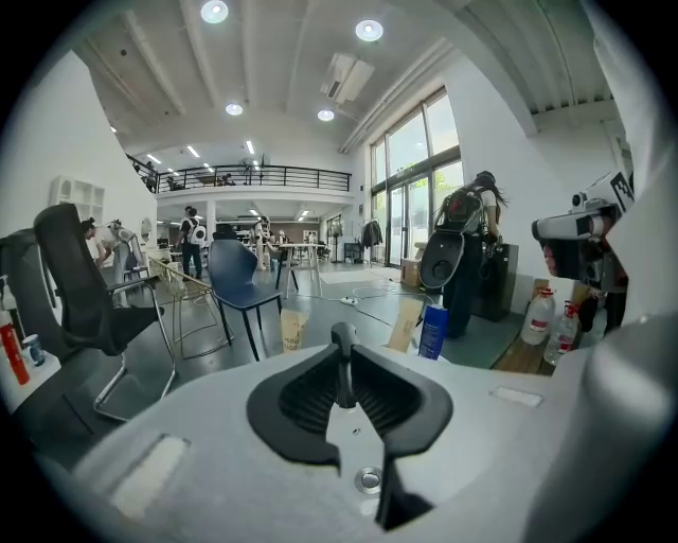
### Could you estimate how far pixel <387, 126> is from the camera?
388.4 cm

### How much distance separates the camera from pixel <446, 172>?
266.2 cm

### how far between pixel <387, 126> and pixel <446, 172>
276.4 cm

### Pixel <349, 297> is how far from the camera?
227.5 cm

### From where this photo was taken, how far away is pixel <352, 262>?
582.5 cm

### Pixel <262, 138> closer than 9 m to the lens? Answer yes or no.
Yes

